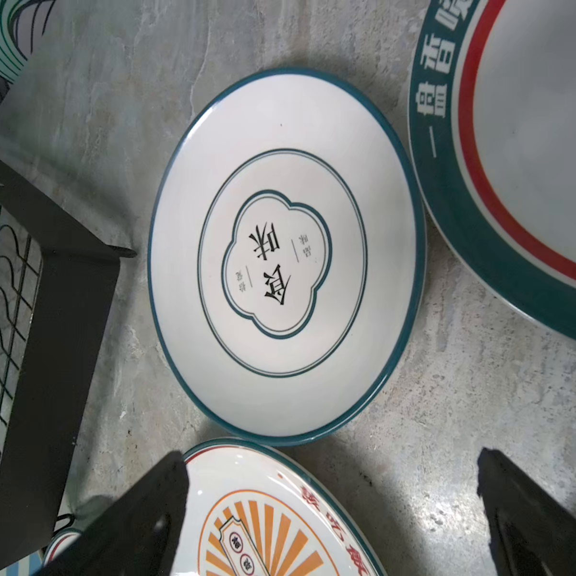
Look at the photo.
Q1. Estimate the left/right move needed to align the gripper with the round white teal-rimmed ceramic plate at (265, 522). Use cm. Answer in a sentence.
A1. The lateral move that lines the hand up with the round white teal-rimmed ceramic plate at (265, 522) is 4.1 cm to the left.

Q2. Does the robot need to move its hand up or down, as its camera sees things, to point at the round white teal-rimmed ceramic plate at (265, 522)? Answer in a sentence.
A2. In the wrist camera image, pointing straight at the round white teal-rimmed ceramic plate at (265, 522) requires the gripper to move down.

